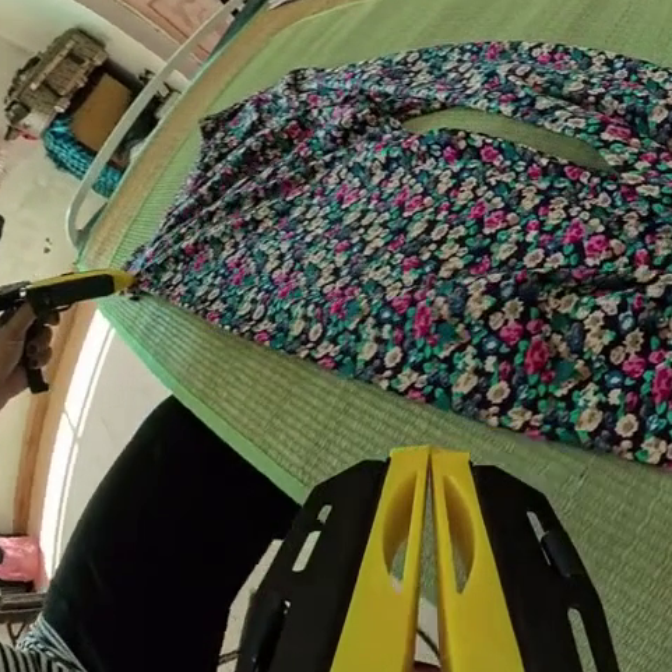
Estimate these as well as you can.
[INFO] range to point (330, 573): 7cm
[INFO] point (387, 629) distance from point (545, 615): 3cm
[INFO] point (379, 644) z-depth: 5cm
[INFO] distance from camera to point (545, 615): 5cm
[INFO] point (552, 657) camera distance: 4cm
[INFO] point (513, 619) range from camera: 5cm
